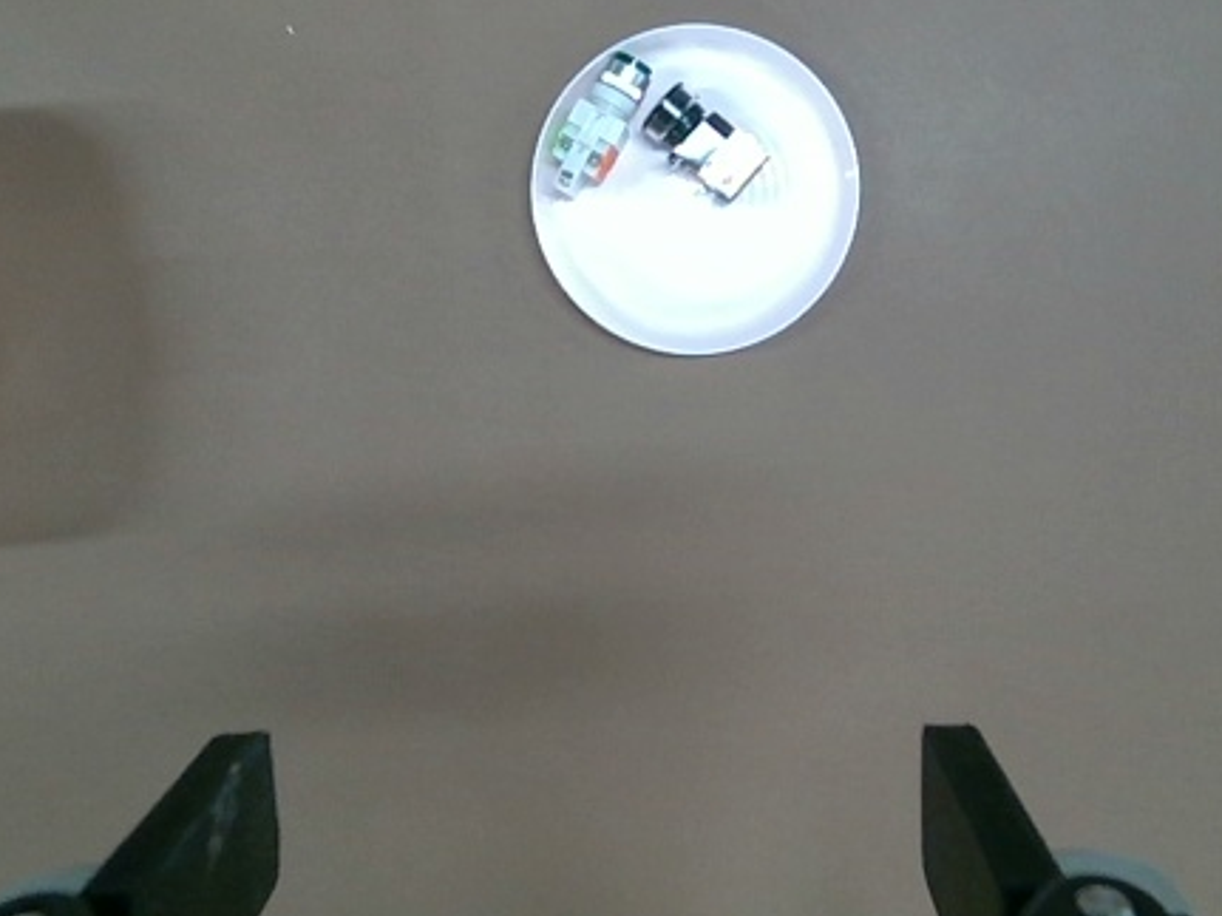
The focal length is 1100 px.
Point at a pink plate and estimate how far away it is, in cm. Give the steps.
Pixel: (693, 273)
Opposite edges: (696, 24), (696, 355)
Size in pixels = 355 − 24 = 331 px
Physical size ≈ 18.8 cm
Depth = focal length × physical size / size in pixels = 1100 × 18.8 / 331 = 62.5 cm
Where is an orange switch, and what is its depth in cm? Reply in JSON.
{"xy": [704, 140], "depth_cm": 61.8}
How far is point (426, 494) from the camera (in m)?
0.647
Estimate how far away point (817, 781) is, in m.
0.650
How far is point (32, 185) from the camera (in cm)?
64.4
